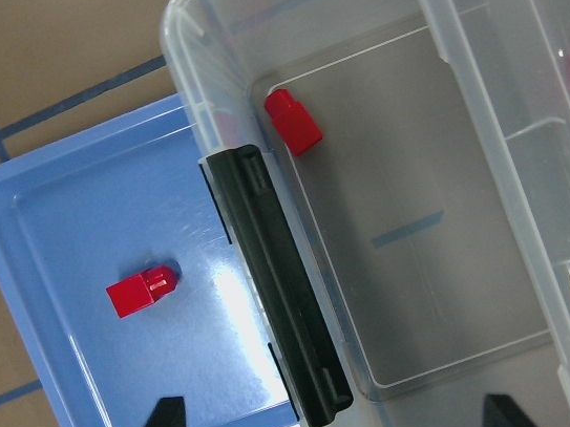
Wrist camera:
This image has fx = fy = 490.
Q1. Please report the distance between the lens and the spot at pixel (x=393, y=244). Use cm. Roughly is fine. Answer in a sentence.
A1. The picture puts the spot at pixel (x=393, y=244) at a depth of 46 cm.

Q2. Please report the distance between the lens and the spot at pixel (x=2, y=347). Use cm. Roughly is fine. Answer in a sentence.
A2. The picture puts the spot at pixel (x=2, y=347) at a depth of 50 cm.

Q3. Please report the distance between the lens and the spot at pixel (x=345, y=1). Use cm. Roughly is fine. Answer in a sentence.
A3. The picture puts the spot at pixel (x=345, y=1) at a depth of 45 cm.

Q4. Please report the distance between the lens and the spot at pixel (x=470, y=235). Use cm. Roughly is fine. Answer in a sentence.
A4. The picture puts the spot at pixel (x=470, y=235) at a depth of 46 cm.

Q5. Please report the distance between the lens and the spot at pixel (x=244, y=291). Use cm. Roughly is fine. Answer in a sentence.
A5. The picture puts the spot at pixel (x=244, y=291) at a depth of 47 cm.

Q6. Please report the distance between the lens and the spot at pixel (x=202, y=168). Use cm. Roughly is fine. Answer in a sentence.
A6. The picture puts the spot at pixel (x=202, y=168) at a depth of 31 cm.

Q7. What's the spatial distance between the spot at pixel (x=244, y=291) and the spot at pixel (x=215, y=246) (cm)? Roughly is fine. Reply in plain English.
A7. Straight-line distance, the spot at pixel (x=244, y=291) to the spot at pixel (x=215, y=246): 5 cm.

